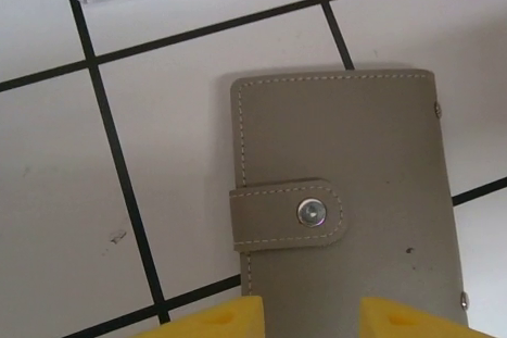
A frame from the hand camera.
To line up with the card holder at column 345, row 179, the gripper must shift right.
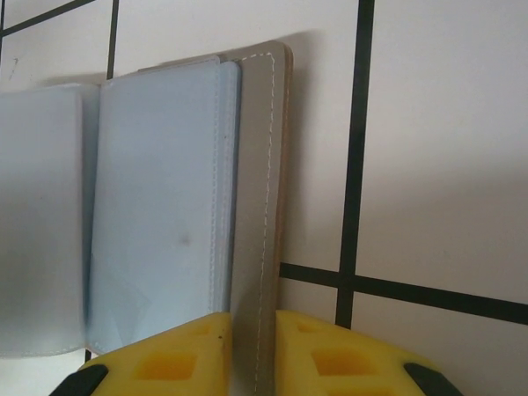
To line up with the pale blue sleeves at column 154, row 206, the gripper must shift left.
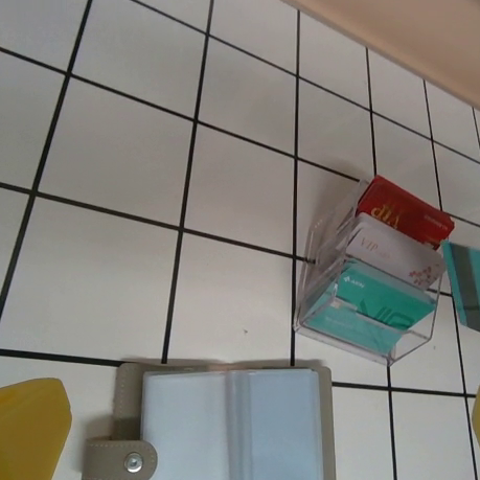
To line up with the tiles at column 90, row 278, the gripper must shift left.
